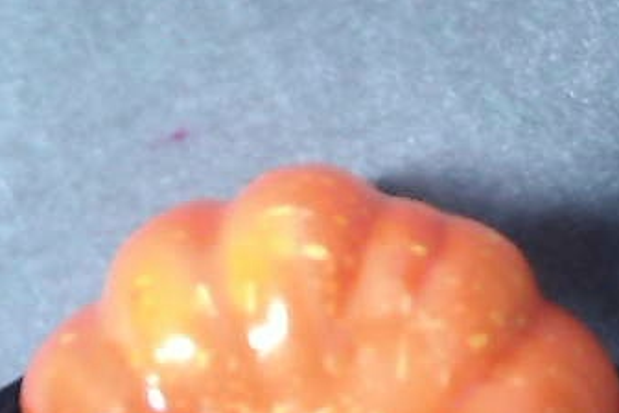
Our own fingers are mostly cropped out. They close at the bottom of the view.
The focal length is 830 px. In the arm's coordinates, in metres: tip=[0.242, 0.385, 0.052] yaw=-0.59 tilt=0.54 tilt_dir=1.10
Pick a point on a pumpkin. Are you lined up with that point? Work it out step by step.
Pumpkin: pixel (327, 294)
Spot straight below the gripper: (329, 398)
Error right in the picture ≈ 0.001 m
Error up in the picture ≈ 0.014 m
Picture right, in the arm's axes = (cos(yaw), sin(yaw)) = (cos(-0.59), sin(-0.59)) = (0.831, -0.556)
Picture up, in the arm's axes = (-sin(yaw), cos(yaw)) = (0.556, 0.831)
Move = error right × picture right + error up × picture up = 0.001 × (0.831, -0.556) + 0.014 × (0.556, 0.831) = (0.009, 0.011) m
Goal = tip + move = (0.242, 0.385) + (0.009, 0.011) = (0.251, 0.396) m
Length of the move = √(0.009² + 0.011²) = 0.014 m
Lined up (within 0.02 m)? 0.014 < 0.02, so yes
